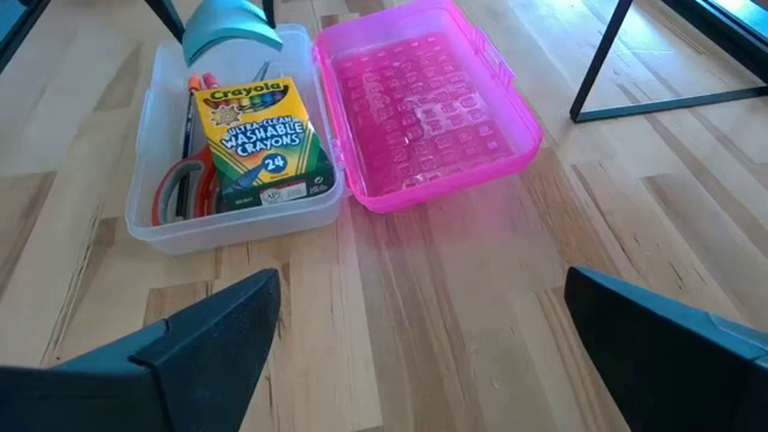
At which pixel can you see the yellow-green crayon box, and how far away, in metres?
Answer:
(258, 142), 0.258 meters
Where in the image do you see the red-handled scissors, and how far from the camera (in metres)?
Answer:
(178, 192), 0.275 meters
